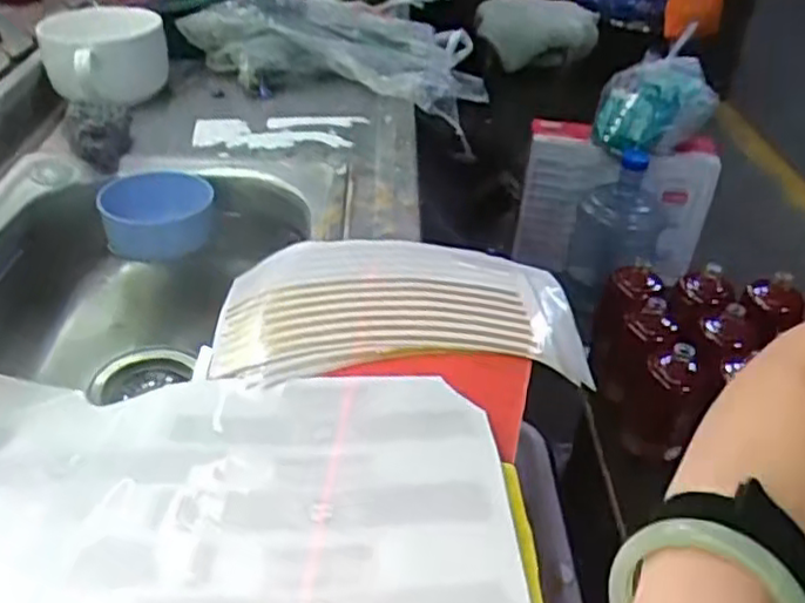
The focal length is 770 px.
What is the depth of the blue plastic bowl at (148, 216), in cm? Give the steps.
Edge pixels: (96, 207), (213, 207)
Real span ≈ 11.9 cm
Apparent span = 213 - 96 = 117 px
Distance = focal length * real span / apparent span = 770 * 11.9 / 117 = 78.3 cm
